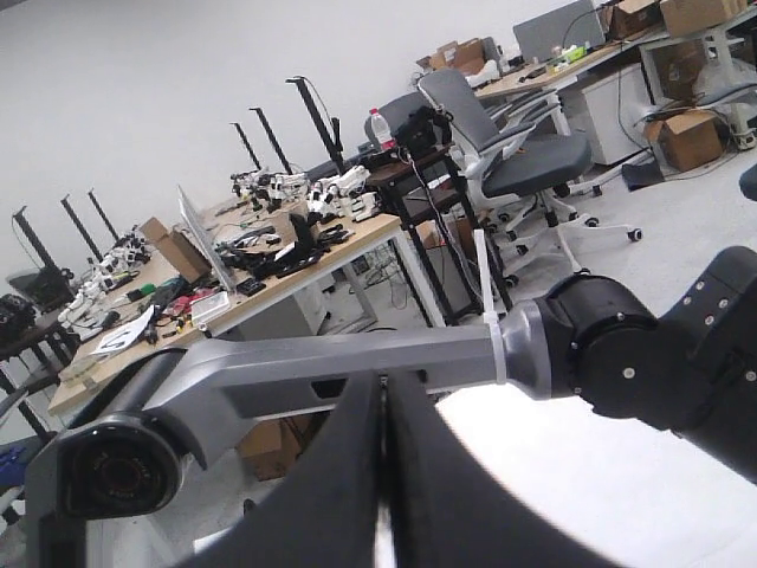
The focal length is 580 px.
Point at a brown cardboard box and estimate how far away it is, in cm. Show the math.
Pixel: (174, 245)
Endpoints: (148, 220), (202, 275)
Size in pixels = √((202 − 148)² + (275 − 220)²) = 77 px
True size ≈ 28.1 cm
Depth = focal length × true size / size in pixels = 580 × 28.1 / 77 = 211.7 cm
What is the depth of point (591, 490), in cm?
59.2
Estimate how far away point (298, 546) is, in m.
0.063
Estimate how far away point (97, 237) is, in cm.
443.9
